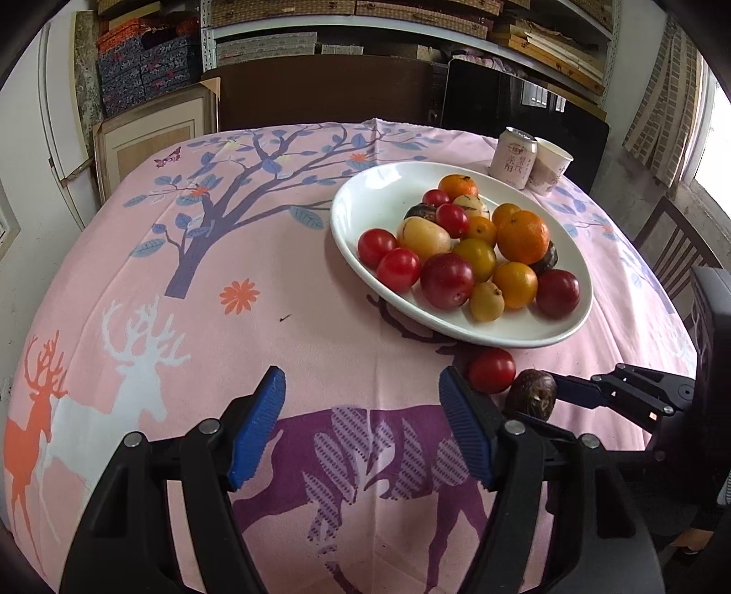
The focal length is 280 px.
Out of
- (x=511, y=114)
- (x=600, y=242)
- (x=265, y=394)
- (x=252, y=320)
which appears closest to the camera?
(x=265, y=394)

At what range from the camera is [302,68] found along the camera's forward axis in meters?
0.753

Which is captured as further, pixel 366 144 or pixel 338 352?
pixel 366 144

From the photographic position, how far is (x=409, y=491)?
0.129 m

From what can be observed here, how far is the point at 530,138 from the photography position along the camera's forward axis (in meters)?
0.321

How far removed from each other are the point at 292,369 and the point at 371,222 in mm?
154

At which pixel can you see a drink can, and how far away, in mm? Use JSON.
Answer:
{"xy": [513, 158], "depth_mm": 332}

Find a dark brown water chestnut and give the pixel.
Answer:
[531, 394]

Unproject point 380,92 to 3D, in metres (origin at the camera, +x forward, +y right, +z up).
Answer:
(0.857, 0.073, 0.794)

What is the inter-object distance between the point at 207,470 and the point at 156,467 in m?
0.025

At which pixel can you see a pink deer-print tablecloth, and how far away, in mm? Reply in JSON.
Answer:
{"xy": [229, 297], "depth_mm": 200}

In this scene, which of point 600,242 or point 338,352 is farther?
point 600,242

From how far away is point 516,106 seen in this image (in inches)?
71.08

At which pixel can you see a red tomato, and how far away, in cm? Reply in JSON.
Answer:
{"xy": [491, 370], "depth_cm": 15.4}

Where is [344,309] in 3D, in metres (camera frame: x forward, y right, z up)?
(0.201, -0.012, -0.006)

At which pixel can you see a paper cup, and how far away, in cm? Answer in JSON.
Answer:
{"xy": [551, 165], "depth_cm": 32.6}

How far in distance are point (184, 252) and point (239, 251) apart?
0.198 ft

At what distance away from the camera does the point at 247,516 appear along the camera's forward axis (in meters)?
0.111

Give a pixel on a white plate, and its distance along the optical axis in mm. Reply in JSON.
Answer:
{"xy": [366, 192], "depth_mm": 266}

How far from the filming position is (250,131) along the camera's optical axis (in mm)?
431

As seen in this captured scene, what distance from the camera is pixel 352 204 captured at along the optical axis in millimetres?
245

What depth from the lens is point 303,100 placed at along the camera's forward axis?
0.845 m

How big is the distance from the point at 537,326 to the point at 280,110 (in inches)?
43.06
